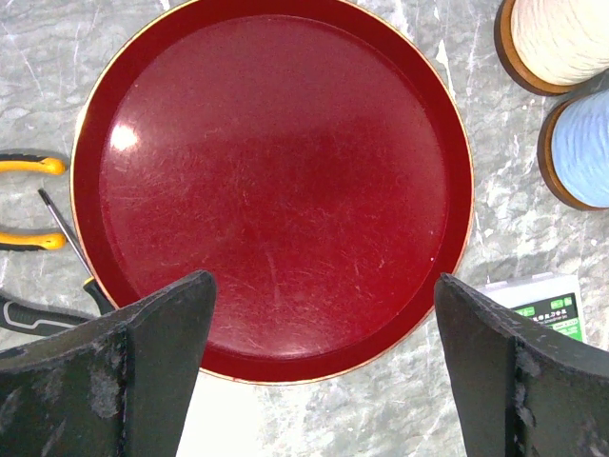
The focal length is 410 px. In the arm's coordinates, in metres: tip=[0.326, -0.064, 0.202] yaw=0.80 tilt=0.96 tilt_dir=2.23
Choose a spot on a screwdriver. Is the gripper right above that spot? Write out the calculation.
Screwdriver: pixel (92, 288)
Going straight down, the gripper lands at: (287, 266)
Gap right in the image ≈ -0.140 m
Gap up in the image ≈ -0.016 m
Image right, in the arm's axes = (cos(yaw), sin(yaw)) = (cos(0.80), sin(0.80)) = (0.697, 0.717)
Image up, in the arm's axes = (-sin(yaw), cos(yaw)) = (-0.717, 0.697)
Move = gap right · image right + gap up · image up = -0.140 · (0.697, 0.717) + (-0.016) · (-0.717, 0.697) = (-0.086, -0.112) m
Target = tip + move = (0.326, -0.064) + (-0.086, -0.112) = (0.240, -0.176) m
Distance to move = √((-0.086)² + (-0.112)²) = 0.141 m
Lined up (within 0.02 m)? 0.141 ≥ 0.02, so no
